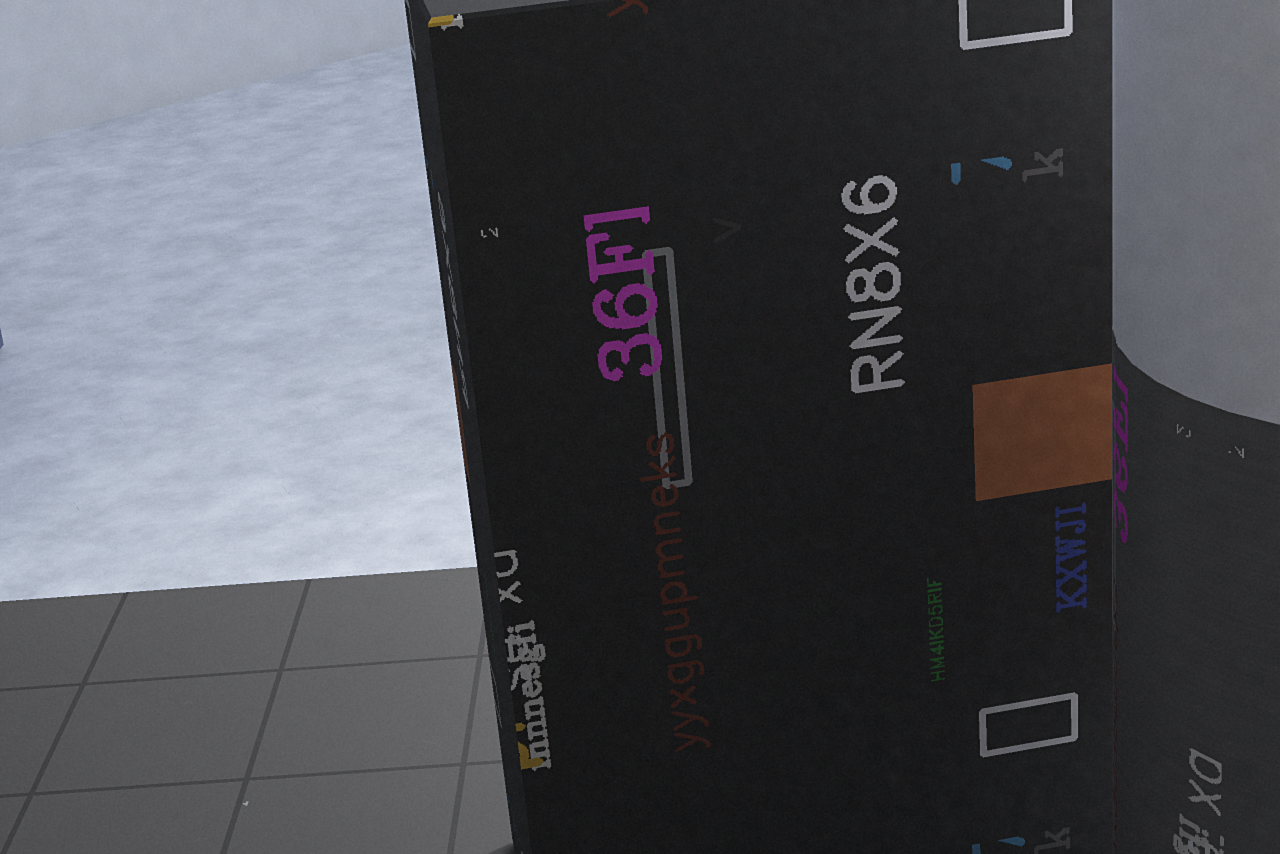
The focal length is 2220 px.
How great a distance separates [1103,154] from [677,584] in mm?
114

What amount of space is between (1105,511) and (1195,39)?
15.5 cm

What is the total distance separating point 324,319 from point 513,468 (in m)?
2.346

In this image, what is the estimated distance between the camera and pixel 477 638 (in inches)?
23.52

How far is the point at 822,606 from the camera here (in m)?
0.434

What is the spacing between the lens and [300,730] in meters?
0.561

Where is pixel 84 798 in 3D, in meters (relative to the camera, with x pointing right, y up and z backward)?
(-0.135, -0.090, -0.540)

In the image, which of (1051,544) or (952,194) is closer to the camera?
(952,194)

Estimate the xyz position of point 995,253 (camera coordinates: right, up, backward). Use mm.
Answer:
(66, 32, -412)

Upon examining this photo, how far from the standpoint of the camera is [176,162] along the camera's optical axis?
135.25 inches

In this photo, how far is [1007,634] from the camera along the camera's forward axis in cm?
44.4

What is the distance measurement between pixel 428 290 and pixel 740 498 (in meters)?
2.392

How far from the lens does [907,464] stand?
426 mm

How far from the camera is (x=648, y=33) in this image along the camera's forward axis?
384 mm

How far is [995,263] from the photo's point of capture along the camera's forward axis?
413mm

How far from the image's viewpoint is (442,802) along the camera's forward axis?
52.5 centimetres

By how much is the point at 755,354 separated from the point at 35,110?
11.189 ft

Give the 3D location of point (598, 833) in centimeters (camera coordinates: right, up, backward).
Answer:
(-0.8, -8.1, -44.4)

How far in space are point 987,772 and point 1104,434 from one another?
0.250 ft
